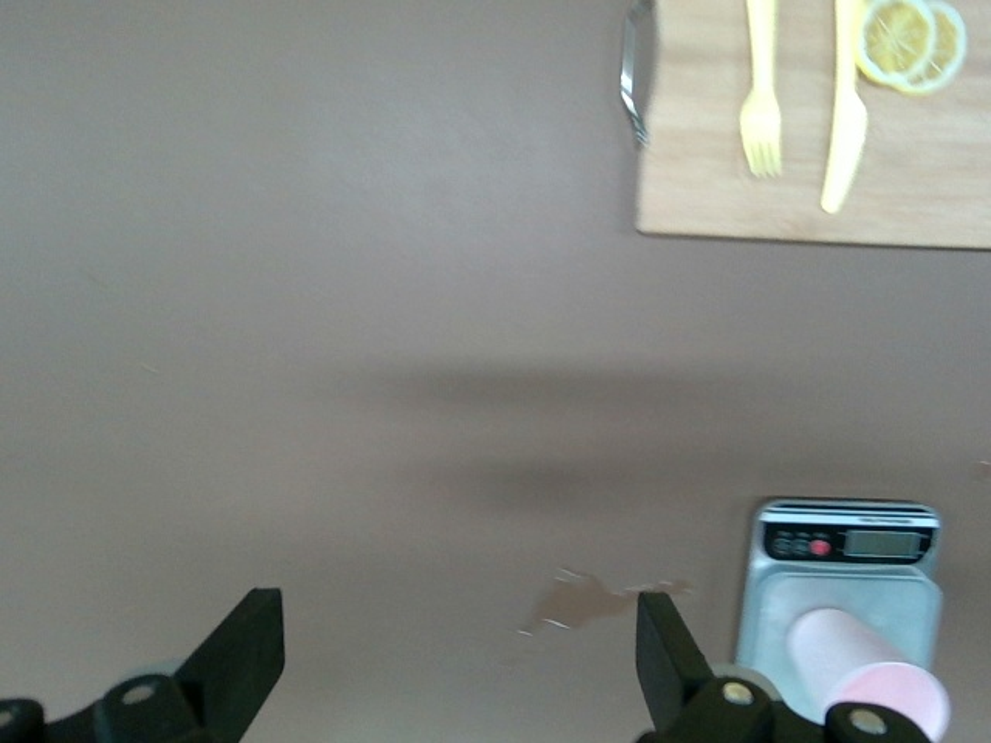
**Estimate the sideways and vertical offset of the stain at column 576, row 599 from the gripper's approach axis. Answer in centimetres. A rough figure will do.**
Right by 7 cm and down by 15 cm.

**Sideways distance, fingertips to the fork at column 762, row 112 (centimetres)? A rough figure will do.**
Right by 19 cm.

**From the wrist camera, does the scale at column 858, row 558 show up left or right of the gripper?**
Right.

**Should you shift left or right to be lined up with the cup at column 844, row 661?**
Right.

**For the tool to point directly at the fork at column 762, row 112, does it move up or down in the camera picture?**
Up.

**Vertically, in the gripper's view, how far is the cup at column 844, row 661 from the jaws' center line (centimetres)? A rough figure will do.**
Down by 15 cm.

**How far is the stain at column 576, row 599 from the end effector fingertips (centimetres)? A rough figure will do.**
Approximately 37 cm.

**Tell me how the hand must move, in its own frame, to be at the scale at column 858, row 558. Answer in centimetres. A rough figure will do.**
Right by 29 cm, down by 11 cm and forward by 30 cm.

